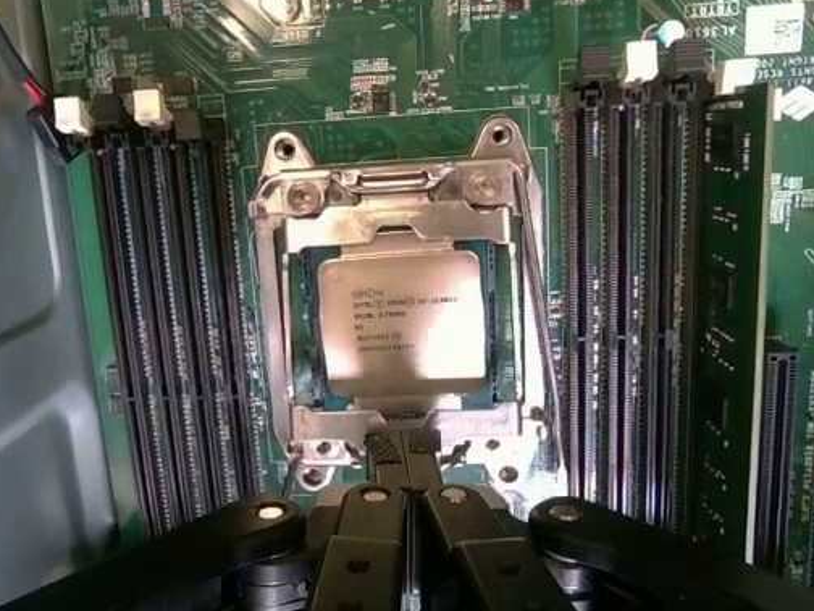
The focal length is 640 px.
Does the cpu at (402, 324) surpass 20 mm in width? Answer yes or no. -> Yes
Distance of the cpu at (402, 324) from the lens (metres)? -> Somewhere near 0.166 m.
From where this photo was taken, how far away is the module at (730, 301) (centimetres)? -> Close to 14.5 cm.
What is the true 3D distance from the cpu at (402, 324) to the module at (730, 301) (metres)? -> About 0.077 m apart.
